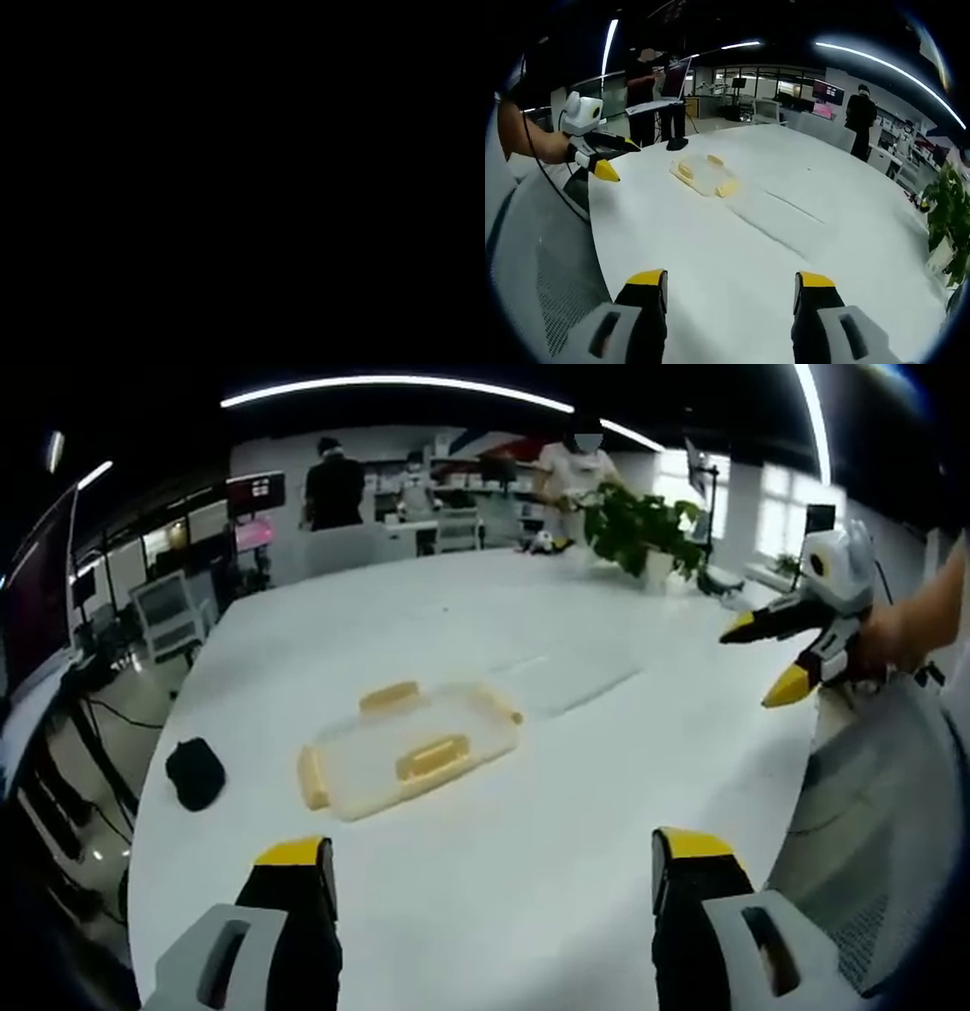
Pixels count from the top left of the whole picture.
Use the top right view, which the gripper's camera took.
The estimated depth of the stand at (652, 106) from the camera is 63.4 cm.
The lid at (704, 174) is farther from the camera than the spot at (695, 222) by 13.0 cm.
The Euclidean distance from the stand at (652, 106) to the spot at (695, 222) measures 62.9 cm.
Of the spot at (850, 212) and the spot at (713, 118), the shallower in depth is the spot at (850, 212).
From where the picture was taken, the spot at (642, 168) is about 42.3 cm away.
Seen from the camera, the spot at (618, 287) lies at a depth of 14.6 cm.
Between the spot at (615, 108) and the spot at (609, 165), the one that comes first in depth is the spot at (609, 165).
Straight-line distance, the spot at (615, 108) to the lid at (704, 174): 534.2 cm.
